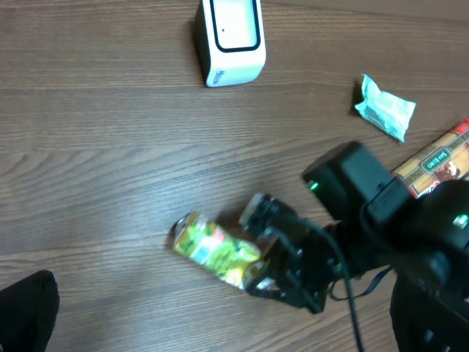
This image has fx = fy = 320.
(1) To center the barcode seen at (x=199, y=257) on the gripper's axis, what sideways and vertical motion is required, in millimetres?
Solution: left: 25 and down: 196
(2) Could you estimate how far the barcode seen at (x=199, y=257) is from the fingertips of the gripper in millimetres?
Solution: 315
